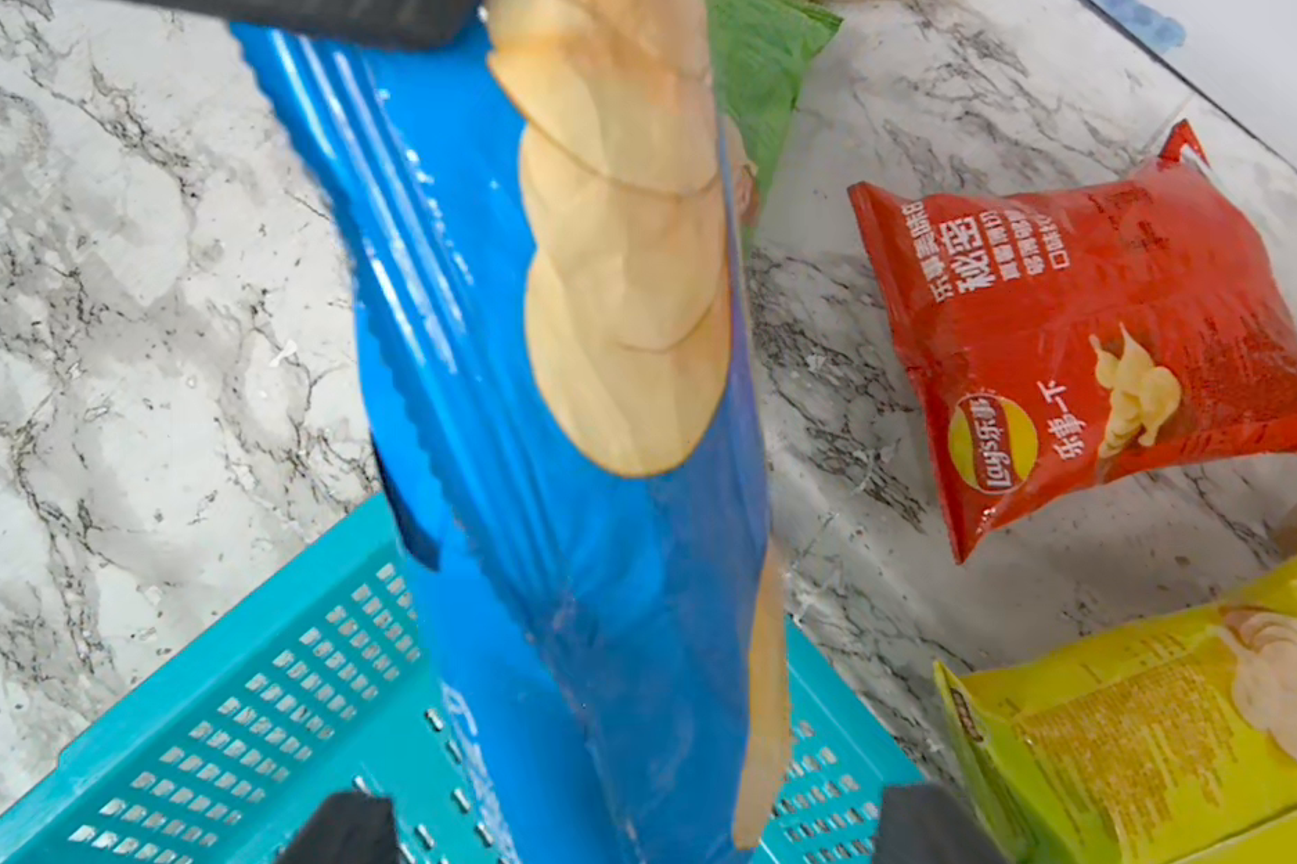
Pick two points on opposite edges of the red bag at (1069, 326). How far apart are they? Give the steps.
Physical size ≈ 18.1 cm
Edges: (908, 373), (1270, 268)
Apparent size = √((1270 - 908)² + (373 - 268)²) = 377 px
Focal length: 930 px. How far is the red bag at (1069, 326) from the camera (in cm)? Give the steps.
Distance = focal length · physical size / apparent size = 930 · 18.1 / 377 = 44.6 cm
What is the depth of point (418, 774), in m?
0.381
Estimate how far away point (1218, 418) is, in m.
0.414
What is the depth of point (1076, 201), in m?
0.430
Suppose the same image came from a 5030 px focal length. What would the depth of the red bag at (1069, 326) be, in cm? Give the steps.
Distance = focal length · physical size / apparent size = 5030 · 18.1 / 377 = 241.5 cm
